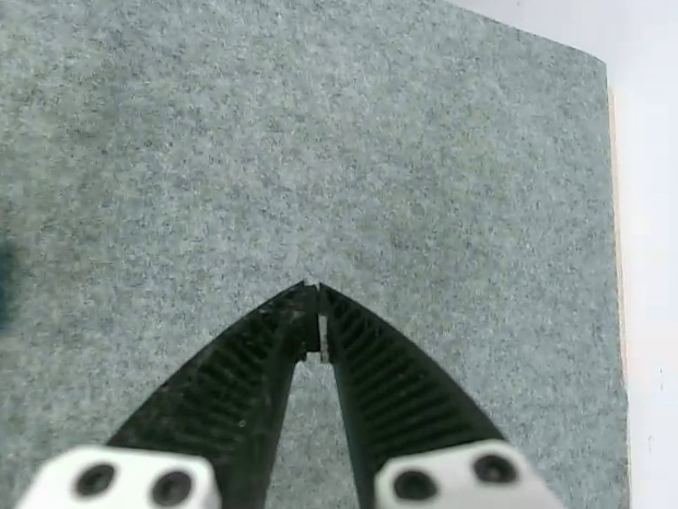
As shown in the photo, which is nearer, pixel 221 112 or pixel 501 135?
pixel 221 112

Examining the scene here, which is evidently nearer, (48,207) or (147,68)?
(48,207)

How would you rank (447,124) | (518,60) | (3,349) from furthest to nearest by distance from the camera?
(518,60), (447,124), (3,349)

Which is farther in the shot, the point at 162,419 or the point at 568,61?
the point at 568,61

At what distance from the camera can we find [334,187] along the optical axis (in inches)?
12.69

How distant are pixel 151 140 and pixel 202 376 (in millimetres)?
214

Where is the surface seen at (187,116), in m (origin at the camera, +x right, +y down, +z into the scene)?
(-0.089, -0.081, 0.288)

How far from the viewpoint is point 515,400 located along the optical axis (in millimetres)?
355

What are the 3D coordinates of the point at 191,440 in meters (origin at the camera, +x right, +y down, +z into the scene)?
(-0.025, 0.031, 0.084)

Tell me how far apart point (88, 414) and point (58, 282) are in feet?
0.22

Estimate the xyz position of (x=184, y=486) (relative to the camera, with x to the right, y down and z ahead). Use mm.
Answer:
(-23, 35, 76)

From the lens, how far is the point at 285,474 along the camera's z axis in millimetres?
284

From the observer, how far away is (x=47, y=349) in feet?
0.80

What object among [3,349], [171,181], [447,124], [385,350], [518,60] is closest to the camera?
[385,350]

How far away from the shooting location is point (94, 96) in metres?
0.27

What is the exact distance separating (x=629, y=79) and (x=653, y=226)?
0.14 m

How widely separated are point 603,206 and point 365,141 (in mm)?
221

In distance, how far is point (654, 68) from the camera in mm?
427

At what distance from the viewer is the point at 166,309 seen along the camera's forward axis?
0.883 ft

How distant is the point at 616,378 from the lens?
0.40m

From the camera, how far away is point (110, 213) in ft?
0.87

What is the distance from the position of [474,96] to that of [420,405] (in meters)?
0.34

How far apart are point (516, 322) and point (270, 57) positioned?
0.25 m
